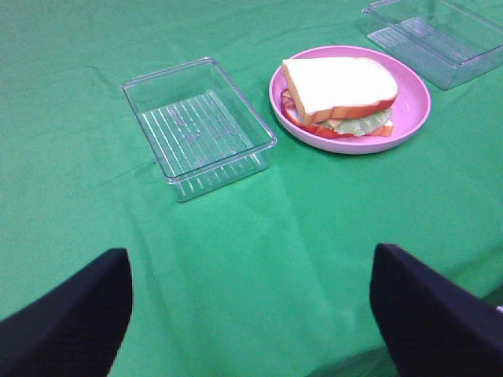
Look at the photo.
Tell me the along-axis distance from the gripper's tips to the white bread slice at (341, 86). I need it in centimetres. Roughly 38.8 centimetres ahead of the tips.
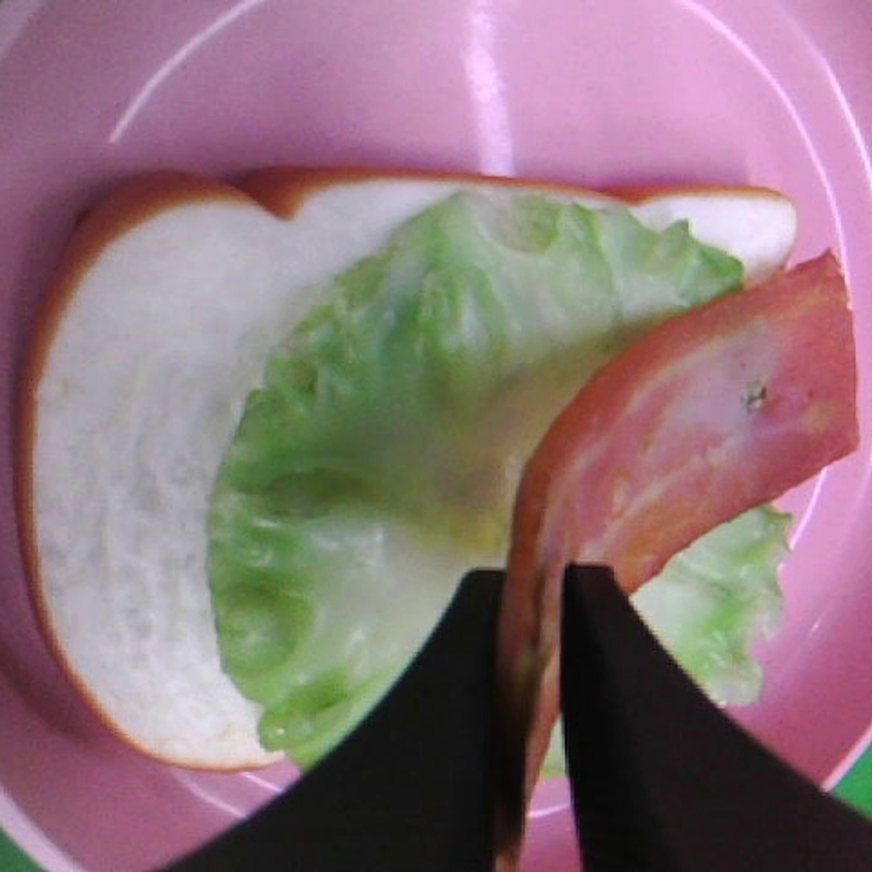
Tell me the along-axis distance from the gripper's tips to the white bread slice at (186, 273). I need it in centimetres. Roughly 2.3 centimetres ahead of the tips.
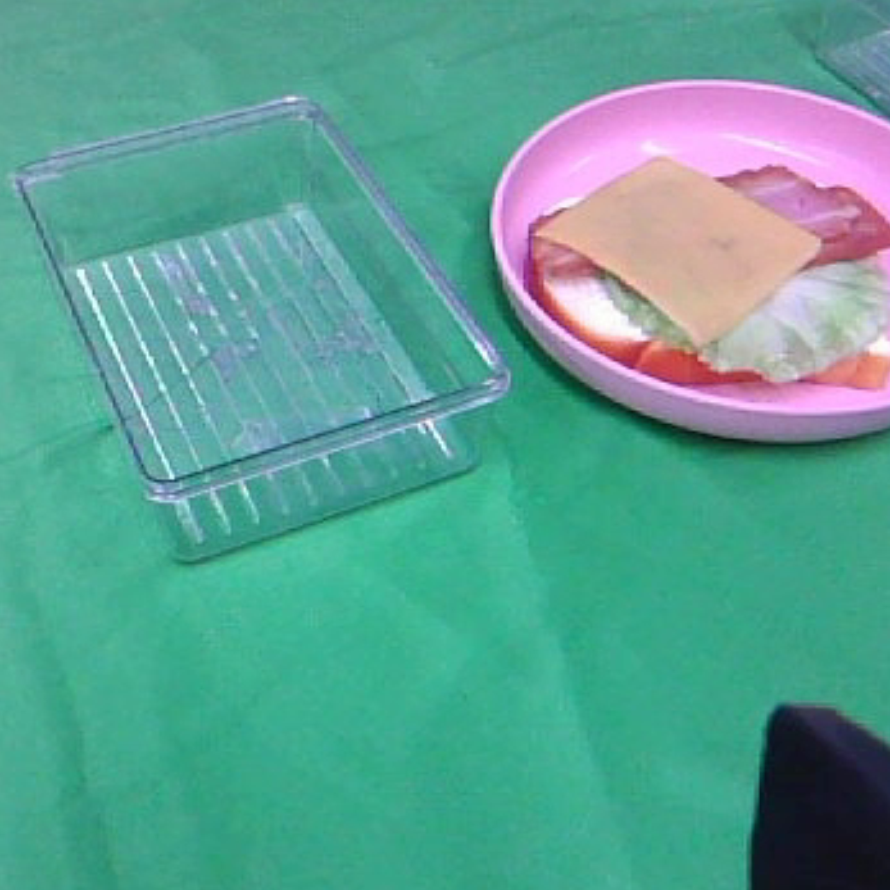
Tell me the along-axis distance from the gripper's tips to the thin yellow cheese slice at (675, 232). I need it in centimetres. Roughly 40.7 centimetres ahead of the tips.
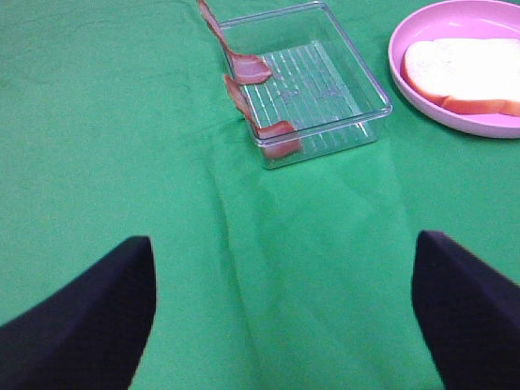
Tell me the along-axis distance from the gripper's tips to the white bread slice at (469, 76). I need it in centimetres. Roughly 37.2 centimetres ahead of the tips.
